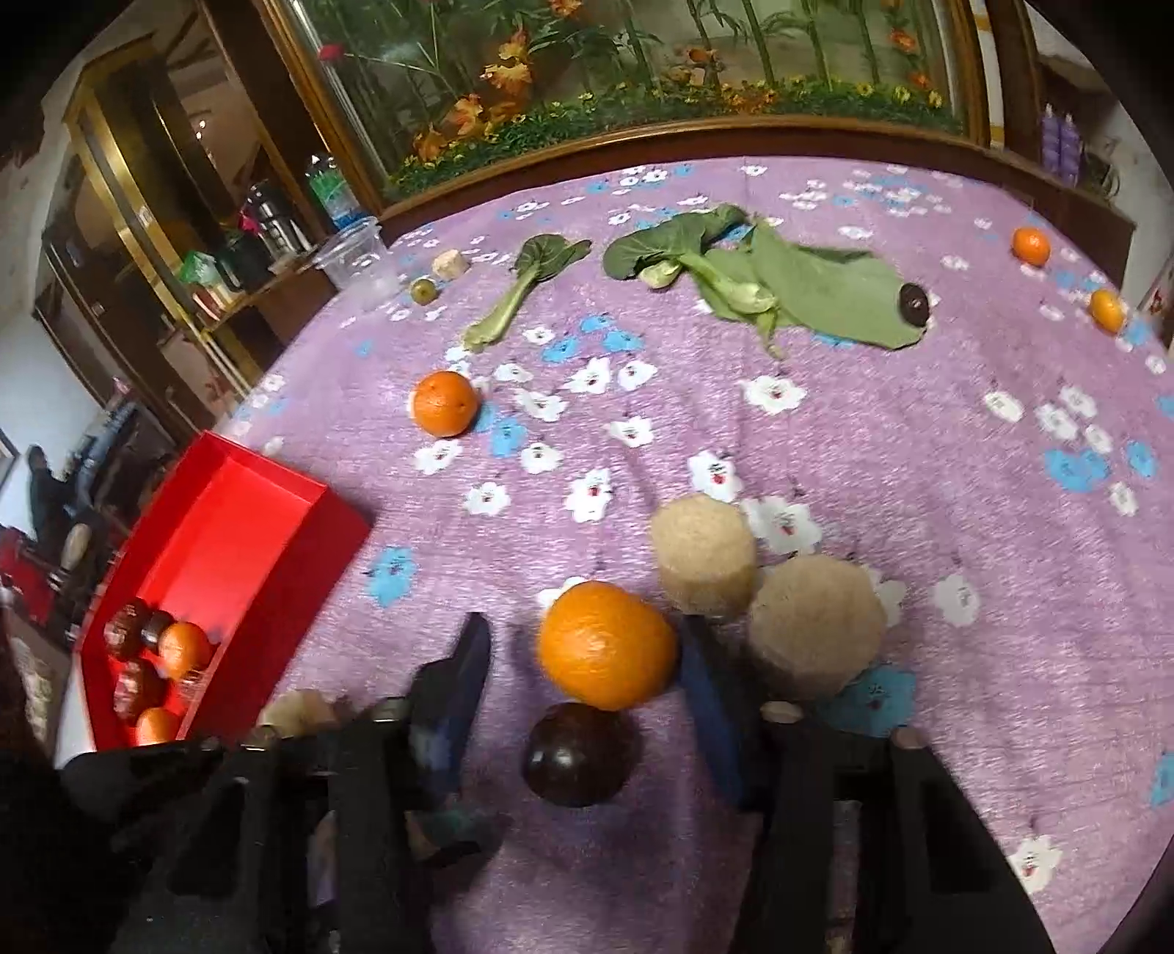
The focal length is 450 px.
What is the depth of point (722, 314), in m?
0.209
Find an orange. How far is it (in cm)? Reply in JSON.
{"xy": [605, 647], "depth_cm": 10.0}
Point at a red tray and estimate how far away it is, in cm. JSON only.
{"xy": [242, 544], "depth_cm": 21.9}
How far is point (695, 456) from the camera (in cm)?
16.0
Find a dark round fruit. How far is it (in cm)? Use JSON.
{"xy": [580, 756], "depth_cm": 9.6}
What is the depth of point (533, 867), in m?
0.095
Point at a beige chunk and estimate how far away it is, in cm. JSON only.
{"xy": [817, 614], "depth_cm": 9.0}
